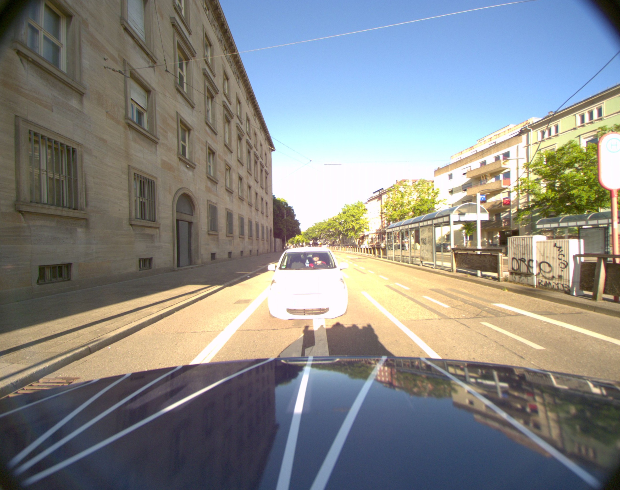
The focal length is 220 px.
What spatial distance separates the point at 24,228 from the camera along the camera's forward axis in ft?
18.6

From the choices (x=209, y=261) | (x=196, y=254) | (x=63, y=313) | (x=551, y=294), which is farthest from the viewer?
(x=209, y=261)

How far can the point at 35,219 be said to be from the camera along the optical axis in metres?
5.84

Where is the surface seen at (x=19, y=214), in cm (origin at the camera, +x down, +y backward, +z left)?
(-82, -548, 735)

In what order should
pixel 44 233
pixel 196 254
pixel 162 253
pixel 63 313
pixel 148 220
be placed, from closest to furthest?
1. pixel 63 313
2. pixel 44 233
3. pixel 148 220
4. pixel 162 253
5. pixel 196 254

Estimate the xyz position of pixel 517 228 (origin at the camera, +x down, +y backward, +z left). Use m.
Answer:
(-2.61, -29.46, -27.86)

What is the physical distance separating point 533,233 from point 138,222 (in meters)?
40.2

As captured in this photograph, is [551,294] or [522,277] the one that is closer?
[551,294]

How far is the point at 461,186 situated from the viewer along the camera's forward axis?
37495mm

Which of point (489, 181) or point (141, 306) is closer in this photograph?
point (141, 306)

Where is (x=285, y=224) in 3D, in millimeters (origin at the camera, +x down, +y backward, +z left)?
(-5665, -54642, 6399)

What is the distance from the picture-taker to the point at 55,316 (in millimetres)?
4976

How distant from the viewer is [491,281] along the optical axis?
321 inches

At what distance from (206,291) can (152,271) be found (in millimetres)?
4390

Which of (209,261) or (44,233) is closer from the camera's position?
(44,233)

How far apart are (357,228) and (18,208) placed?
65.5 meters

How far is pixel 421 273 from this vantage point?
11.1 metres

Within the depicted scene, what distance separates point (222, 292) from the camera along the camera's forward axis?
818 cm

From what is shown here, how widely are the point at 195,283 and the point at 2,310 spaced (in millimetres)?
4703

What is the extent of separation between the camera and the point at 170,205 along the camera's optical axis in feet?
37.5

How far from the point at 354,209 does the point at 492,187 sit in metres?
39.3

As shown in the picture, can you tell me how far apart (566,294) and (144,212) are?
49.0 feet

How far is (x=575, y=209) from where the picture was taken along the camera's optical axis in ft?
67.3
